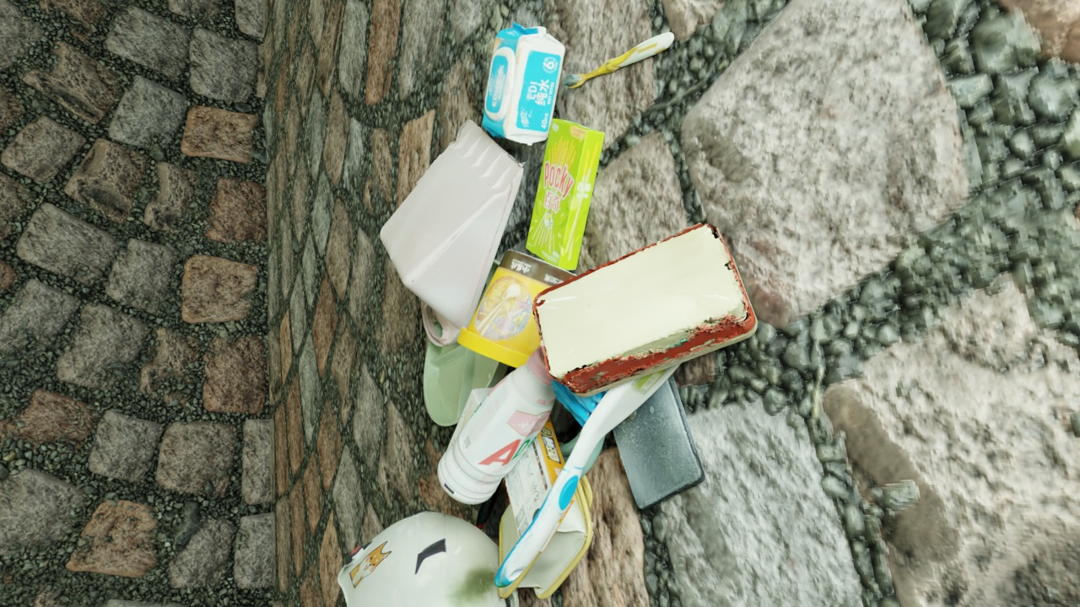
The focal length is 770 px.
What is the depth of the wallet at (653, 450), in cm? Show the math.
Opposite edges: (663, 383), (697, 485)
True span ≈ 10.0 cm
Span in the image = √((697 - 663)² + (485 - 383)²) = 108 px
Depth = focal length · true span / span in the image = 770 · 10.0 / 108 = 71.3 cm
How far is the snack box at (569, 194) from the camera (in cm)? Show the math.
Opposite edges: (579, 124), (549, 262)
True span ≈ 16.0 cm
Span in the image = √((579 - 549)² + (262 - 124)²) = 141 px
Depth = focal length · true span / span in the image = 770 · 16.0 / 141 = 87.4 cm
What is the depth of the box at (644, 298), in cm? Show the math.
Opposite edges: (539, 349), (738, 270)
True span ≈ 17.3 cm
Span in the image = √((738 - 539)² + (349 - 270)²) = 214 px
Depth = focal length · true span / span in the image = 770 · 17.3 / 214 = 62.2 cm
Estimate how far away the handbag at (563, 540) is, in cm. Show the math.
Opposite edges: (539, 439), (539, 597)
True span ≈ 18.0 cm
Span in the image = 597 - 439 = 158 px
Depth = focal length · true span / span in the image = 770 · 18.0 / 158 = 87.7 cm
